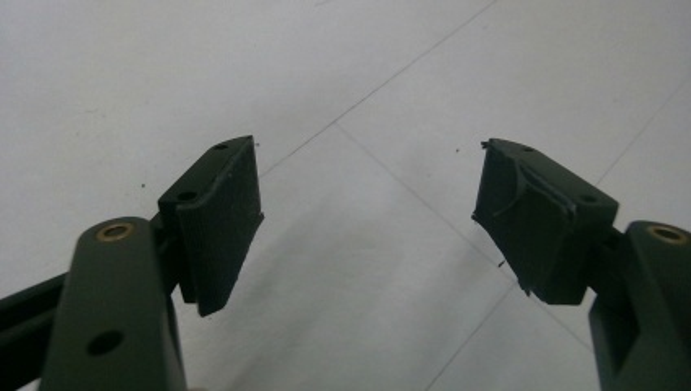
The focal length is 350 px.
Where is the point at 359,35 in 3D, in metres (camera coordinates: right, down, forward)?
(0.008, -0.077, 0.170)

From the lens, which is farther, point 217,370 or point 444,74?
point 444,74

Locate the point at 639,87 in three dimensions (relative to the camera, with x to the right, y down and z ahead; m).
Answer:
(0.130, -0.047, 0.154)

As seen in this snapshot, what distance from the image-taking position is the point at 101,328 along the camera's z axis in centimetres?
5.3

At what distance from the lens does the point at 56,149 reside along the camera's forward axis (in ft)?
0.468

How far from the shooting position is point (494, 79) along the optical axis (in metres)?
0.159

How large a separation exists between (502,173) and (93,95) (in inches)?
6.66

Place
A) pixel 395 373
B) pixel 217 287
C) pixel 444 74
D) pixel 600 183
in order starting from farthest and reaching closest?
pixel 444 74 → pixel 600 183 → pixel 395 373 → pixel 217 287

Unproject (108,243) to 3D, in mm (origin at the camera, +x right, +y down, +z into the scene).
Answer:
(-47, 10, 71)

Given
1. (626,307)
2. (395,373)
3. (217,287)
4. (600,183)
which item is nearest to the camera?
(626,307)

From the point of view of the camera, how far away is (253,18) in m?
0.176

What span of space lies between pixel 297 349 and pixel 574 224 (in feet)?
0.278

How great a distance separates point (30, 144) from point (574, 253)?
7.60 inches

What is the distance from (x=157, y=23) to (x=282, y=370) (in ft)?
0.563

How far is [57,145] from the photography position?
0.470 feet

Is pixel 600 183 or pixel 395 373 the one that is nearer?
pixel 395 373

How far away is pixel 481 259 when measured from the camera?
123mm

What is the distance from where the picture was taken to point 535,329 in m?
0.113

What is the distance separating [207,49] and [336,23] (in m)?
0.063

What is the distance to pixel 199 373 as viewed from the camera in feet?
0.352

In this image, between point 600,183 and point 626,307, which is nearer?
point 626,307

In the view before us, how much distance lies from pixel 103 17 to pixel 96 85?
4.6cm

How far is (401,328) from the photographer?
0.113 meters
